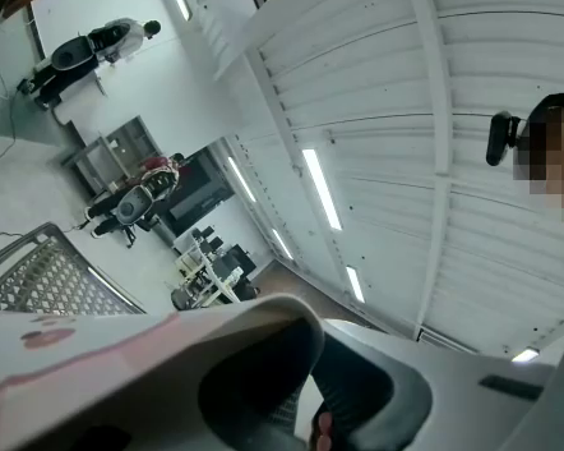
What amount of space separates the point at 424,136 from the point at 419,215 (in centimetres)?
94.2

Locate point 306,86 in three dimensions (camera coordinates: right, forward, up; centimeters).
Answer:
(25.1, 190.8, 159.0)

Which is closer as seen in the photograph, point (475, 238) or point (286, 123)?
point (475, 238)

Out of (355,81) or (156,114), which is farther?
(156,114)

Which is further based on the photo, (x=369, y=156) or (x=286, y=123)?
(x=286, y=123)

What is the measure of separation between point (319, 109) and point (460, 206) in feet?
6.044

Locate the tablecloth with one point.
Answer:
(50,363)

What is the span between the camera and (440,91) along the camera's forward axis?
0.968 meters

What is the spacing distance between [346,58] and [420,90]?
72.3cm

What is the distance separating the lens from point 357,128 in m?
1.810

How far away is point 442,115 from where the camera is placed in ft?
3.531

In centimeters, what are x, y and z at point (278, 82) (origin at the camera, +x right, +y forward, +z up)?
(-7.8, 216.2, 184.1)

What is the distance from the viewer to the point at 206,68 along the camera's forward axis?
7.755 feet

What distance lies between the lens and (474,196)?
1.224 meters

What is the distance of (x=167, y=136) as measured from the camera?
2559 mm

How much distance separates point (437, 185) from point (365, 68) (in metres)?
1.273

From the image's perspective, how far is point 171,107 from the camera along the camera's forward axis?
240.2 cm

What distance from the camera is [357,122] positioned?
1759 millimetres
